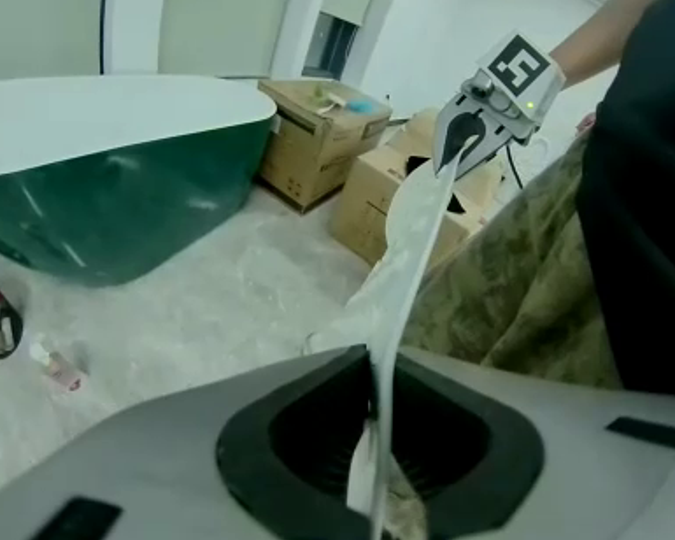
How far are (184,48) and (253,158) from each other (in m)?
0.796

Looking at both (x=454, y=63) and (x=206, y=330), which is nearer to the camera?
(x=206, y=330)

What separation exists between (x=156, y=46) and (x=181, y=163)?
74.5cm

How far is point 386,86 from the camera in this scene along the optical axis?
2538 millimetres

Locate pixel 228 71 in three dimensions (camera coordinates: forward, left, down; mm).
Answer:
(1305, 717, -1188)

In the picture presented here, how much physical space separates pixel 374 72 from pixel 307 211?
6.162 feet

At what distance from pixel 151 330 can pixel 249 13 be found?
1704mm

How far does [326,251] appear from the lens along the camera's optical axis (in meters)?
1.370

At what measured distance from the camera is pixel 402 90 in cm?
289.4

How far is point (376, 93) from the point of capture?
249.3 centimetres

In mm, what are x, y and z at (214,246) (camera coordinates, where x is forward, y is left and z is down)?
(1156, 552, -92)

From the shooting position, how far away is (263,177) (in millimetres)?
1472

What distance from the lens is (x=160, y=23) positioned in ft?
2.687

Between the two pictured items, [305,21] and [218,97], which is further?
[305,21]

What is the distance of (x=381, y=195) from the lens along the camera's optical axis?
3.702 feet

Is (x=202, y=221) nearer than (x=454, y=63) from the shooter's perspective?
Yes

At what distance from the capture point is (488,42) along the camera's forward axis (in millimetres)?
2328

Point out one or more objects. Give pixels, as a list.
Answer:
- bathtub (71, 174)
